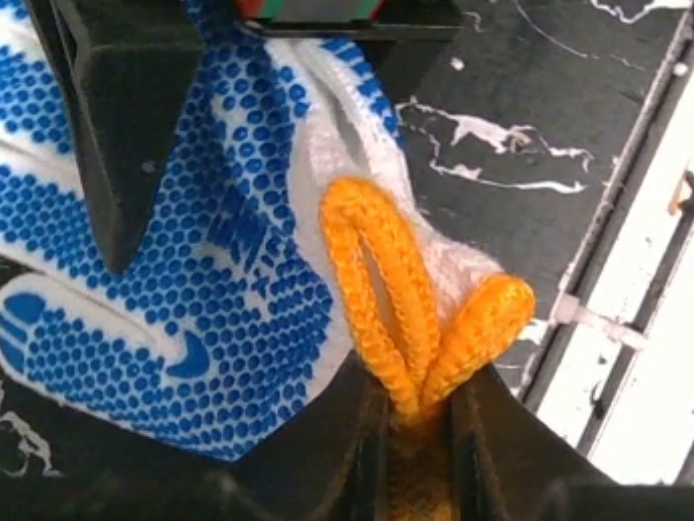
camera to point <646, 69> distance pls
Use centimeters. Approx. 21.6 cm.
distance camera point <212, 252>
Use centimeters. Approx. 21.2 cm.
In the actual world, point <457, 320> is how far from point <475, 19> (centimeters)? Approx. 13.2 cm.
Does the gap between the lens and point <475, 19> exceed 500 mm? No.
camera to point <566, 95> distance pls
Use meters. Approx. 0.218 m.
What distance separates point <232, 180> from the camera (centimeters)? Approx. 20.4 cm.
